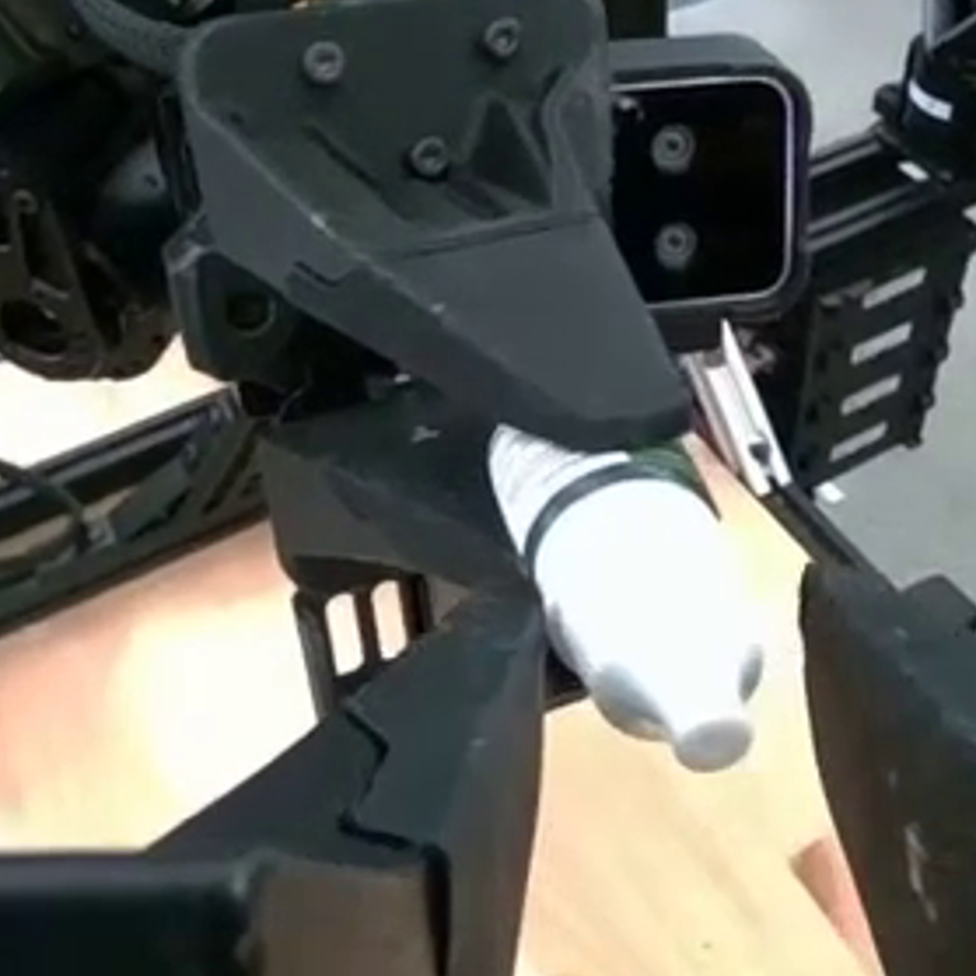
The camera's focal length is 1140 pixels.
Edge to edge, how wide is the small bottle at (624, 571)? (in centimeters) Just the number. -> 1.6
